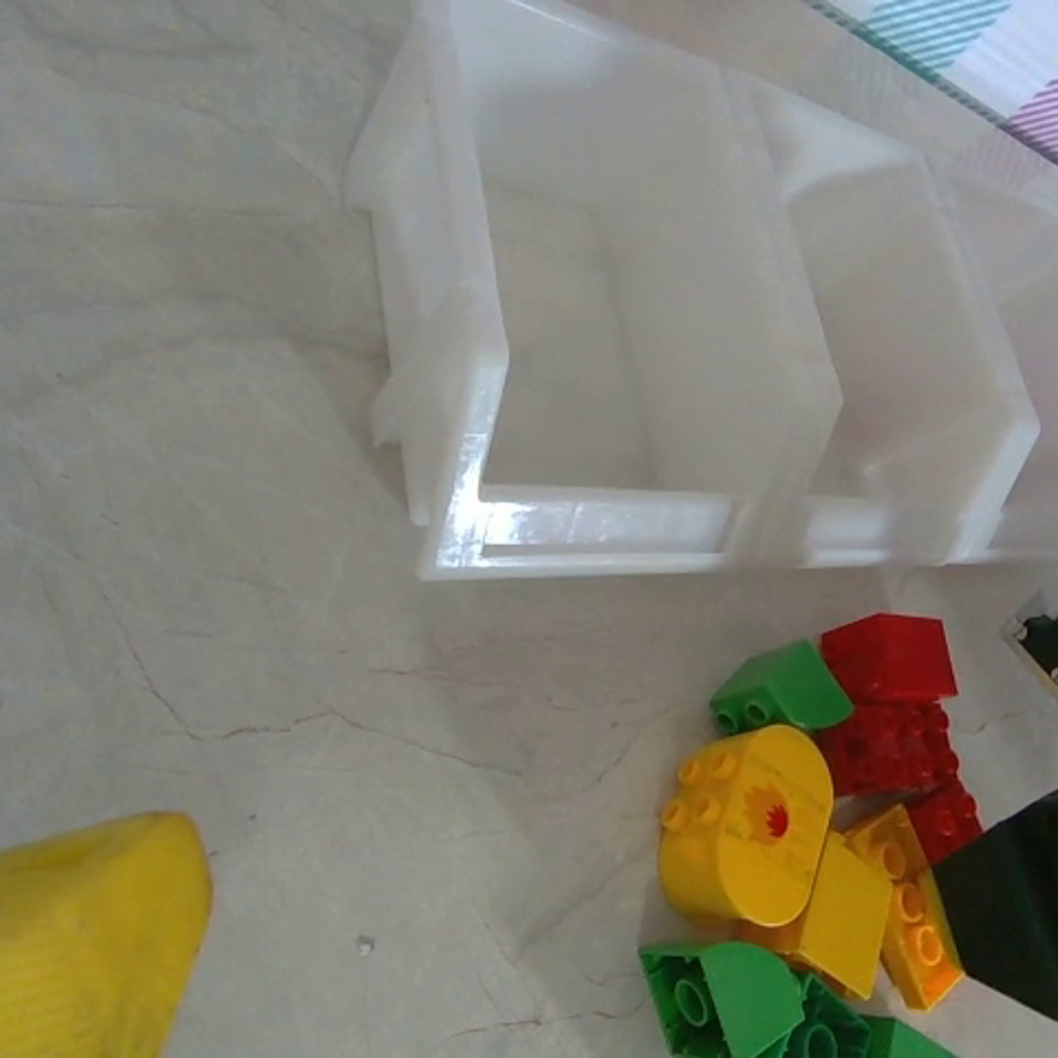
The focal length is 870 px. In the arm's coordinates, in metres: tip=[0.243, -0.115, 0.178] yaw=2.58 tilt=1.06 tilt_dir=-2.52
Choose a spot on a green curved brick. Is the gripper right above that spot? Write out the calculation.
Green curved brick: at (787, 684)
Spot straight below the gripper: (264, 930)
Gap right in the picture ~ 0.149 m
Gap up in the picture ~ 0.079 m
Picture right, in the arm's axes = (cos(yaw), sin(yaw)) = (cos(2.58), sin(2.58)) = (-0.846, 0.533)
Picture up, in the arm's axes = (-sin(yaw), cos(yaw)) = (-0.533, -0.846)
Move = gap right * picture right + gap up * picture up = 0.149 * (-0.846, 0.533) + 0.079 * (-0.533, -0.846) = (-0.168, 0.013) m
New position = tip + move = (0.243, -0.115) + (-0.168, 0.013) = (0.075, -0.102) m
Distance to move = sqrt((-0.168)**2 + 0.013**2) = 0.169 m
Lined up (within 0.02 m)? 0.169 >= 0.02, so no
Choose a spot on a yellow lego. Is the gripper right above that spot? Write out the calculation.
Yellow lego: at (748, 814)
Spot straight below the gripper: (264, 930)
Gap right in the picture ~ 0.128 m
Gap up in the picture ~ 0.035 m
Picture right, in the arm's axes = (cos(yaw), sin(yaw)) = (cos(2.58), sin(2.58)) = (-0.846, 0.533)
Picture up, in the arm's axes = (-sin(yaw), cos(yaw)) = (-0.533, -0.846)
Move = gap right * picture right + gap up * picture up = 0.128 * (-0.846, 0.533) + 0.035 * (-0.533, -0.846) = (-0.127, 0.039) m
New position = tip + move = (0.243, -0.115) + (-0.127, 0.039) = (0.116, -0.076) m
Distance to move = sqrt((-0.127)**2 + 0.039**2) = 0.133 m
Lined up (within 0.02 m)? 0.133 >= 0.02, so no
